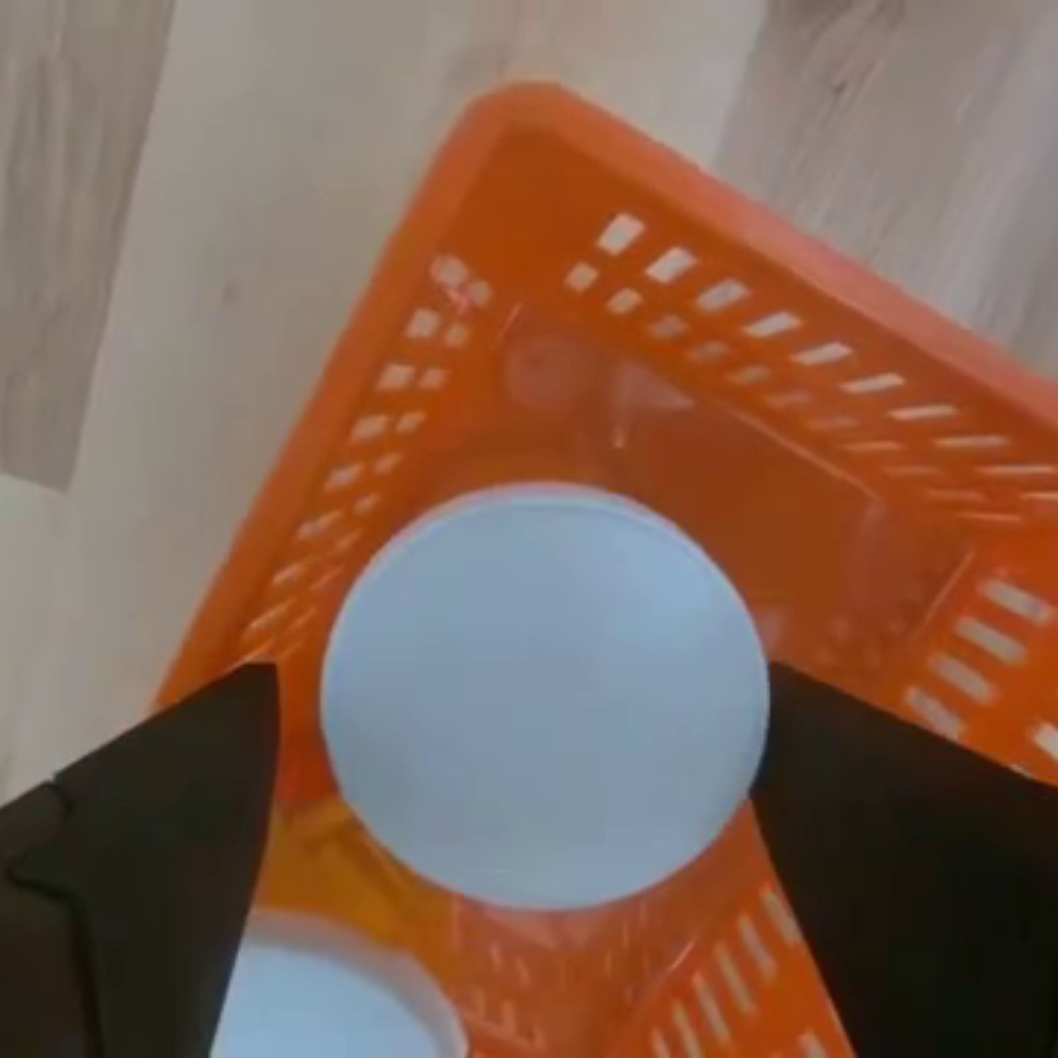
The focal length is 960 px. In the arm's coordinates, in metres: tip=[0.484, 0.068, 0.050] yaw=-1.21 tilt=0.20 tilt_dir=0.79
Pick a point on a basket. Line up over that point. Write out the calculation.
Basket: pixel (988, 556)
Spot straight below the gripper: (511, 696)
Error right in the image ≈ 0.075 m
Error up in the image ≈ 0.008 m
Image right, in the arm's axes = (cos(yaw), sin(yaw)) = (cos(-1.21), sin(-1.21)) = (0.353, -0.936)
Image up, in the arm's axes = (-sin(yaw), cos(yaw)) = (0.936, 0.353)
Move = error right × image right + error up × image up = 0.075 × (0.353, -0.936) + 0.008 × (0.936, 0.353) = (0.034, -0.067) m
Target = tip + move = (0.484, 0.068) + (0.034, -0.067) = (0.518, 0.001) m
Distance to move = √(0.034² + (-0.067)²) = 0.075 m
Already lined up (within 0.02 m)? 0.075 ≥ 0.02, so no
